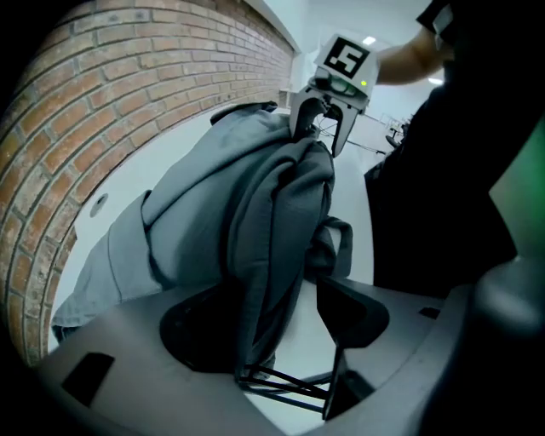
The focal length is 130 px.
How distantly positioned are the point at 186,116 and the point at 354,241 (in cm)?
71.2

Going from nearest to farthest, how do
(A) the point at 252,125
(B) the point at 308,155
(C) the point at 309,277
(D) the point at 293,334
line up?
(D) the point at 293,334
(C) the point at 309,277
(B) the point at 308,155
(A) the point at 252,125

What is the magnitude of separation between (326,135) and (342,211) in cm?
29.2

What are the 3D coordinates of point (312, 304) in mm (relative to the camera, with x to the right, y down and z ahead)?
(35, 84, 105)

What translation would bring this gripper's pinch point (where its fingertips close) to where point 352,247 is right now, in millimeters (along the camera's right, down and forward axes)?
(84, -16, 29)

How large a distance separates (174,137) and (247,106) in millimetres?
257

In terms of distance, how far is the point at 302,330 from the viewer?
9.1cm

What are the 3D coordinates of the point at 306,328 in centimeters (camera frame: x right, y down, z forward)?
(2.8, 10.1, 9.2)

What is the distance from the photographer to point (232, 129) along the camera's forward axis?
17.3 cm

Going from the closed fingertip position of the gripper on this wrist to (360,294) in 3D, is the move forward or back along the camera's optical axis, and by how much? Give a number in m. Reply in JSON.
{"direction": "back", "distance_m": 0.059}

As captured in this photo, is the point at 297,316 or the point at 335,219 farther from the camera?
the point at 335,219

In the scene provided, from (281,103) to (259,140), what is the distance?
2133 mm

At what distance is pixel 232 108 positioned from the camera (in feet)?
0.65

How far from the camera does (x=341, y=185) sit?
0.21m

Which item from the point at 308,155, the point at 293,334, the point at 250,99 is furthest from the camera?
the point at 250,99

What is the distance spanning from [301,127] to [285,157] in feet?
0.49

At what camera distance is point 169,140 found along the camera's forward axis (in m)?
0.27

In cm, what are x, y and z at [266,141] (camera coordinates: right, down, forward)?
(-1.3, -11.2, 17.6)

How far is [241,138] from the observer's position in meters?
0.16

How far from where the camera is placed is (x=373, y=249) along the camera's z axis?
144 mm

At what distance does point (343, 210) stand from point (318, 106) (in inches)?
7.84

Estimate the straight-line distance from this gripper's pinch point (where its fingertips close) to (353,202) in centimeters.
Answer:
16.0

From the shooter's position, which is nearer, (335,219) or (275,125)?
(335,219)

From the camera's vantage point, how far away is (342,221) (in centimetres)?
15.3

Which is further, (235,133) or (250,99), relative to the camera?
(250,99)

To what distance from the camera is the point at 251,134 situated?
6.86 inches

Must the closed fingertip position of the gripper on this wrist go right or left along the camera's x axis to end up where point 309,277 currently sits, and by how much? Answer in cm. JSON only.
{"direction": "right", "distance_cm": 2.9}
